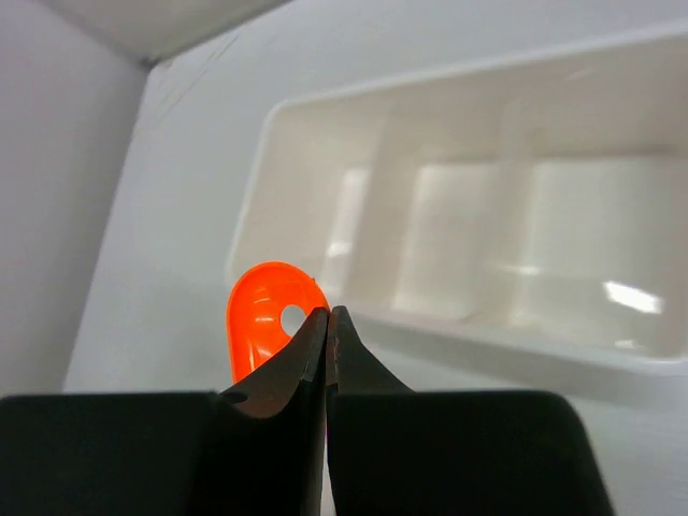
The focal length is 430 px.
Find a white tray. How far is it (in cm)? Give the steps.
Pixel: (498, 204)
Edge pixels: (456, 70), (456, 345)
Size in pixels = 345 − 70 = 275 px
True size ≈ 17.1 cm
Depth = focal length × true size / size in pixels = 430 × 17.1 / 275 = 26.7 cm
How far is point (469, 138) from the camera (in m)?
0.284
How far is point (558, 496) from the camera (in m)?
0.029
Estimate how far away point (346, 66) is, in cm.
42.0
